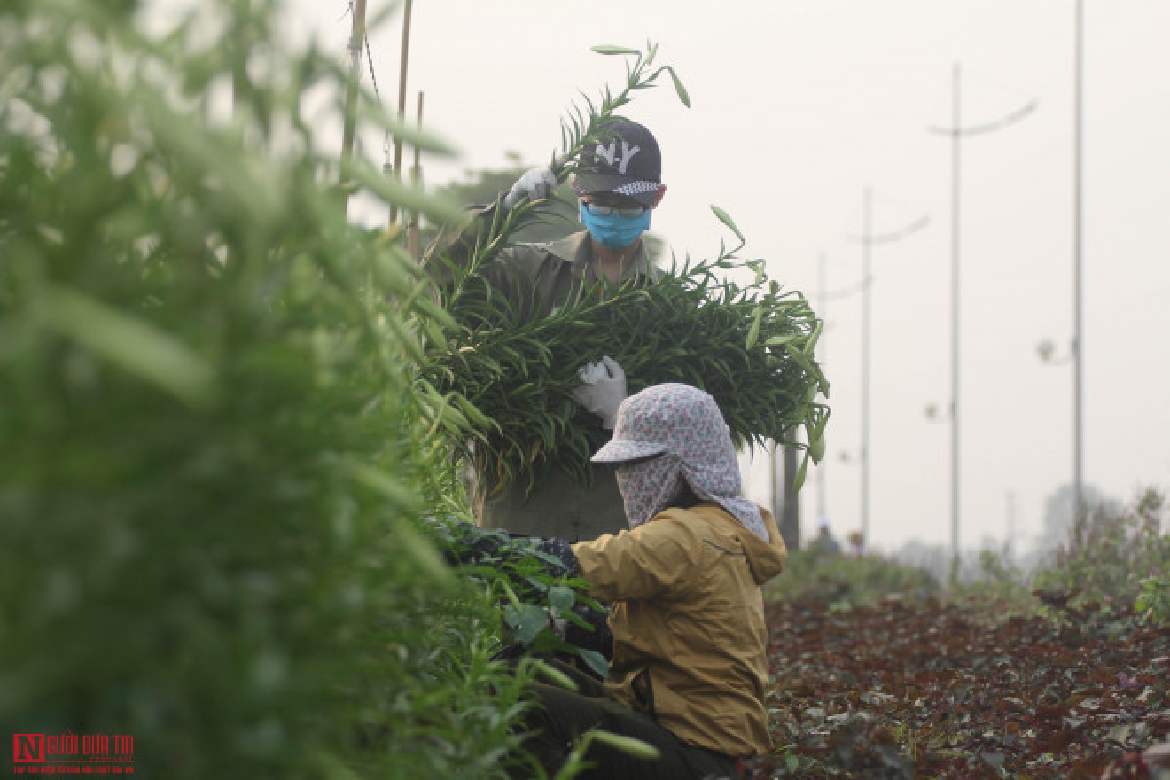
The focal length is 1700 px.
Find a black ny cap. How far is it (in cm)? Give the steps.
Pixel: (621, 163)
Edges: (573, 178), (660, 153)
Size in pixels = √((660 − 573)² + (178 − 153)²) = 91 px
True size ≈ 21.0 cm
Distance from the camera = focal length × true size / size in pixels = 1700 × 21.0 / 91 = 392.3 cm
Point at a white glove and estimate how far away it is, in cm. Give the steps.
Pixel: (601, 389)
Edges: (601, 358), (607, 429)
Size in pixels = √((607 − 601)² + (429 − 358)²) = 71 px
True size ≈ 15.3 cm
Distance from the camera = focal length × true size / size in pixels = 1700 × 15.3 / 71 = 366.3 cm
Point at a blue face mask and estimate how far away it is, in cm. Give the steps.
Pixel: (616, 227)
Edges: (582, 222), (647, 229)
Size in pixels = √((647 − 582)² + (229 − 222)²) = 65 px
True size ≈ 15.6 cm
Distance from the camera = focal length × true size / size in pixels = 1700 × 15.6 / 65 = 408.0 cm
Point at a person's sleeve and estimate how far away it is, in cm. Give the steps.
Pixel: (640, 562)
Edges: (578, 571), (701, 550)
Size in pixels = √((701 − 578)² + (571 − 550)²) = 125 px
True size ≈ 23.6 cm
Distance from the camera = focal length × true size / size in pixels = 1700 × 23.6 / 125 = 321.0 cm
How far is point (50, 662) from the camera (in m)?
2.013
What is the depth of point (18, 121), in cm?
217.8
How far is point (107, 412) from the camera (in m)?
2.043
